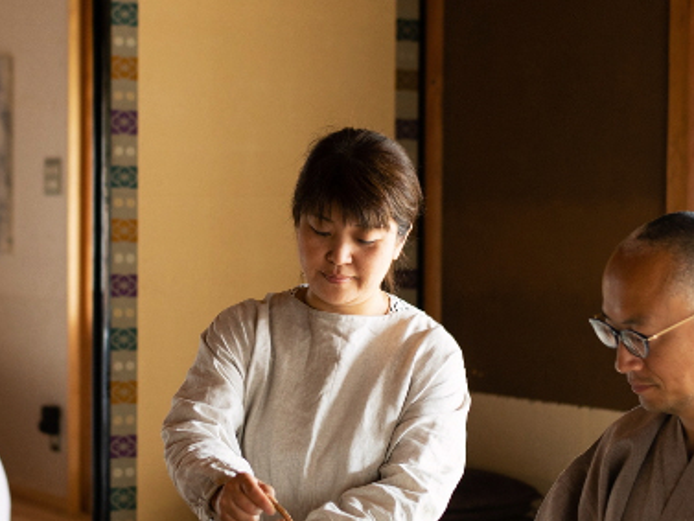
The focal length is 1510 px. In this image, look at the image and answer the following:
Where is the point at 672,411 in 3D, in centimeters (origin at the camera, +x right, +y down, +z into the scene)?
(45, 21, 214)

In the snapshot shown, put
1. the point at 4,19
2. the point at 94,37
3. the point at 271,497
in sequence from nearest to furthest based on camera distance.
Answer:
the point at 271,497 < the point at 94,37 < the point at 4,19

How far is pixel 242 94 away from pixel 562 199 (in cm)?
106

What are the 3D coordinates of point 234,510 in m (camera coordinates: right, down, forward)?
(-0.16, 0.37, 2.18)

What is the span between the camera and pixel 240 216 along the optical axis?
4.82 m

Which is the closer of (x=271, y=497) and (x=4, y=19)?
(x=271, y=497)

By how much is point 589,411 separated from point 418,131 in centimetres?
116

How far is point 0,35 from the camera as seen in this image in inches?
267

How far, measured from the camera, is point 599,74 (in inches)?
181

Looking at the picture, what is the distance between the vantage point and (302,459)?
2.49 metres

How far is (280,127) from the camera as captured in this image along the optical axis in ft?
16.0

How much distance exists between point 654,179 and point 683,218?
7.66ft

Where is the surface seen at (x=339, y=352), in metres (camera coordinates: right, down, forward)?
(-0.01, 0.15, 2.54)

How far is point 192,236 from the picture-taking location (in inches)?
186

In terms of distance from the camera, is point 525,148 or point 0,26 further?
point 0,26

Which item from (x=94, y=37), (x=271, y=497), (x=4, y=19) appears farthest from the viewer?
(x=4, y=19)

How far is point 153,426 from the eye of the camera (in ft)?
15.2

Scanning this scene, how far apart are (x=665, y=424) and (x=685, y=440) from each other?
0.16 ft

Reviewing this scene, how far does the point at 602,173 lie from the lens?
4.57 meters

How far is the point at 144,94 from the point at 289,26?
22.6 inches

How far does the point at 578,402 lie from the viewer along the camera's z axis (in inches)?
182

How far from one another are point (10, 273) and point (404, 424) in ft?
15.1
